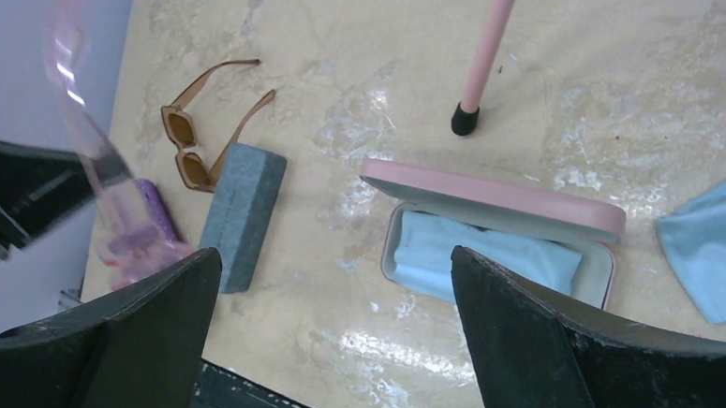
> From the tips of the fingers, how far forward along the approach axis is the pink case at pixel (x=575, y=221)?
5 centimeters
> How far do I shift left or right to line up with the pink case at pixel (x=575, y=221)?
Right 12 centimeters
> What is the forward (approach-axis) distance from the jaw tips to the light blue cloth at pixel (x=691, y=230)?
6 centimeters
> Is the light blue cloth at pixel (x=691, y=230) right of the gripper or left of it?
Right
